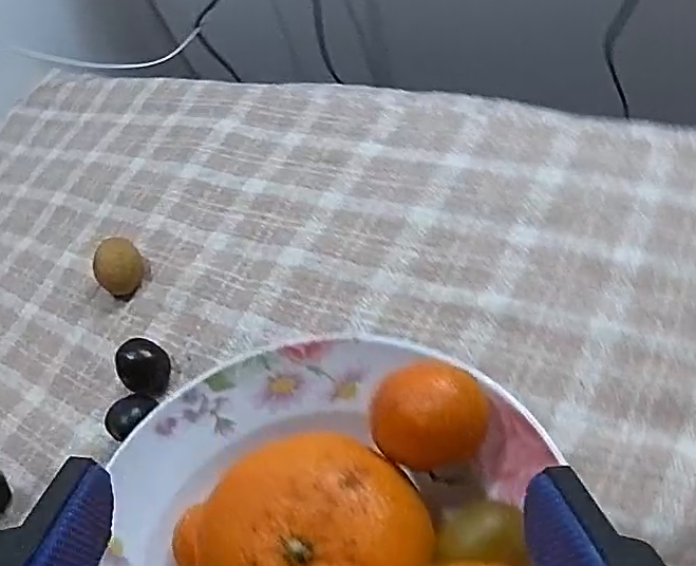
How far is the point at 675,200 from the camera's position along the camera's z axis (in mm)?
269

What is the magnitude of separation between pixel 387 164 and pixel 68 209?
209mm

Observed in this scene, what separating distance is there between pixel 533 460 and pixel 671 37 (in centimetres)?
35.1

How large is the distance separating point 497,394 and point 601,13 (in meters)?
0.34

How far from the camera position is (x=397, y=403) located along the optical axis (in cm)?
19.1

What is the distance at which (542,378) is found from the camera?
24.1cm

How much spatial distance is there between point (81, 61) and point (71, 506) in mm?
588

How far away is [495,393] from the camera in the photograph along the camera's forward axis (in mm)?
208

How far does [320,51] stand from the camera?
1.916 feet

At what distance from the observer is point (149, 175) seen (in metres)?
0.38

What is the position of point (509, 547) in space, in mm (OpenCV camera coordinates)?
(46, 73, 168)

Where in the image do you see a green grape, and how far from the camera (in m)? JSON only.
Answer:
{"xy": [476, 532], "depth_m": 0.171}

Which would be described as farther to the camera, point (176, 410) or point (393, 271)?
point (393, 271)

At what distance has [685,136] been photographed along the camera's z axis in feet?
0.94

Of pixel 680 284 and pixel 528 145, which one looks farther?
pixel 528 145

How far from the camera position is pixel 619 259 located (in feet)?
0.86

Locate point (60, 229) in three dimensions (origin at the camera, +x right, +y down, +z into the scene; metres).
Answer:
(-0.180, -0.035, 0.382)

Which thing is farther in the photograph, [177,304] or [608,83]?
[608,83]
